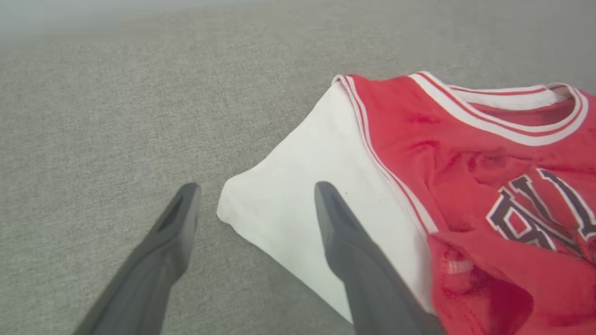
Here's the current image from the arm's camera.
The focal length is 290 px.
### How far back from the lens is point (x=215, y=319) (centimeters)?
15.1

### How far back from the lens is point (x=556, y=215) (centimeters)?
19.2

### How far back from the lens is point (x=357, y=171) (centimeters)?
18.1

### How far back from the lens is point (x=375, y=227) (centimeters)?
16.9

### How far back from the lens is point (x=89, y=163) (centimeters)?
17.7

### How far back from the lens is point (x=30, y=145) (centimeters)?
17.6

